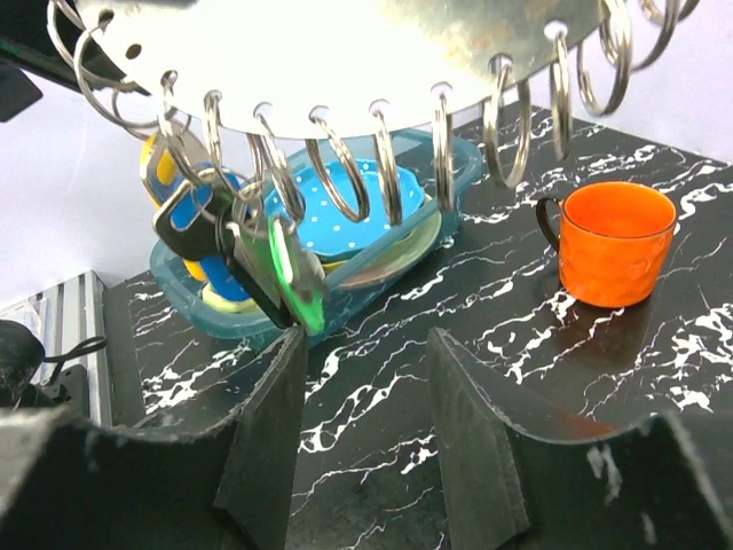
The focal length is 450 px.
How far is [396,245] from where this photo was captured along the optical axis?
43.1cm

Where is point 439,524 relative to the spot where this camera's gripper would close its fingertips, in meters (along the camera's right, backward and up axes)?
(0.048, -0.154, -0.147)

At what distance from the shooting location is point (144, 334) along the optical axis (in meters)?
0.519

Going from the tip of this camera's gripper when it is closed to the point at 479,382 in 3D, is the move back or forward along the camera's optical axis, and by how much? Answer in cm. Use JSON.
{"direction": "back", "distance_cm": 5.3}

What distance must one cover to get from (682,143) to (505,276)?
1.098 feet

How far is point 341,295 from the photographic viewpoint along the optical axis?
438mm

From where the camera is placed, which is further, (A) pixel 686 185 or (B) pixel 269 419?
(A) pixel 686 185

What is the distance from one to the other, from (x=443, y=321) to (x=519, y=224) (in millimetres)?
173

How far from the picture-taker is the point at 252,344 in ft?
1.466

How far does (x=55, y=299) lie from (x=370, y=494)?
1.761 feet

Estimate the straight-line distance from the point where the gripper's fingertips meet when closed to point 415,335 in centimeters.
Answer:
28.9

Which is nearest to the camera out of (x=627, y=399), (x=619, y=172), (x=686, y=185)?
(x=627, y=399)

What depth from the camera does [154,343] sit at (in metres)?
0.503

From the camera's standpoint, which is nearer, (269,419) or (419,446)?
(269,419)

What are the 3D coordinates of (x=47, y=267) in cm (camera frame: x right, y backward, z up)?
(-45.3, -62.2, 1.7)

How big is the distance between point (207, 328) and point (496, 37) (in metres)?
0.367

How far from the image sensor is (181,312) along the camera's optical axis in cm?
42.1

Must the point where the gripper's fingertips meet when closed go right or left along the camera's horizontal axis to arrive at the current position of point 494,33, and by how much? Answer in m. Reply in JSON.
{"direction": "right", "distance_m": 0.023}

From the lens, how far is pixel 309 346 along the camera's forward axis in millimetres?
445

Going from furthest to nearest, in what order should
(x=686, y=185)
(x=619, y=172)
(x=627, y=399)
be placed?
(x=619, y=172)
(x=686, y=185)
(x=627, y=399)

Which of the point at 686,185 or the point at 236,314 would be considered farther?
the point at 686,185

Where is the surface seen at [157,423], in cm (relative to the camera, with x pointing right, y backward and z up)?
(-3.6, -7.5, -2.4)

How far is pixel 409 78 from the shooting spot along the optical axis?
0.259ft

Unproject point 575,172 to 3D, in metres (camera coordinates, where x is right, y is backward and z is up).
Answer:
(0.268, -0.585, 0.141)

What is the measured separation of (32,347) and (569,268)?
1.538ft

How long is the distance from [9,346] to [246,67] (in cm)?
38.2

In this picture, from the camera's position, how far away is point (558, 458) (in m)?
0.046
